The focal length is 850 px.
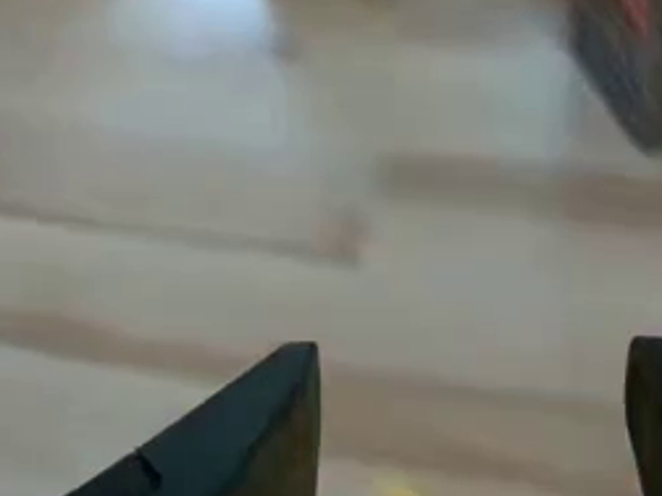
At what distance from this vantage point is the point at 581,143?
0.843 ft

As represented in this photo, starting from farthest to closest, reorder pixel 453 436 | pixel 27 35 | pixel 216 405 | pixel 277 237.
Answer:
pixel 27 35 → pixel 277 237 → pixel 453 436 → pixel 216 405

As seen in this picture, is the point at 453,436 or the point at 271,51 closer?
the point at 453,436

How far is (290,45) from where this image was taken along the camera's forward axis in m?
0.308

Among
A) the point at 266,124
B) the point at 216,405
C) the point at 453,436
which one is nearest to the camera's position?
the point at 216,405

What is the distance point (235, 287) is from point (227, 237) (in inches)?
0.74

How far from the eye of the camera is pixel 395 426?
0.732 ft

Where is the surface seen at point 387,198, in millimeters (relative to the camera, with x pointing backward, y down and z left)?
(-263, -15, -18)

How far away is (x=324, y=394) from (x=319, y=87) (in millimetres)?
112

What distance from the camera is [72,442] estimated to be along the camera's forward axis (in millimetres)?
244

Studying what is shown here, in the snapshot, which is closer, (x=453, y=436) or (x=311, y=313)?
(x=453, y=436)

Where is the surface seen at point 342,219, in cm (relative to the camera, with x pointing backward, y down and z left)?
(-26.2, -0.9, -0.4)

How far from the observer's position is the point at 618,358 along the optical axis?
0.218 m

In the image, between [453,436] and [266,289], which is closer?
[453,436]

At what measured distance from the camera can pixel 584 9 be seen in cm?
25.6

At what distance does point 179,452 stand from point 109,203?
0.728 ft

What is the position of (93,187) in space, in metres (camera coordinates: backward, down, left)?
(-0.292, -0.020, 0.078)

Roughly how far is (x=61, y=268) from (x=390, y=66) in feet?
0.413

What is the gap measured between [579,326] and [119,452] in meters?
0.129

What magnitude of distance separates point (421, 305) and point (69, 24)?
192mm

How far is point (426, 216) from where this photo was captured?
256mm

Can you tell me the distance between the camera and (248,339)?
0.248m

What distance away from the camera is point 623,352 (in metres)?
0.219
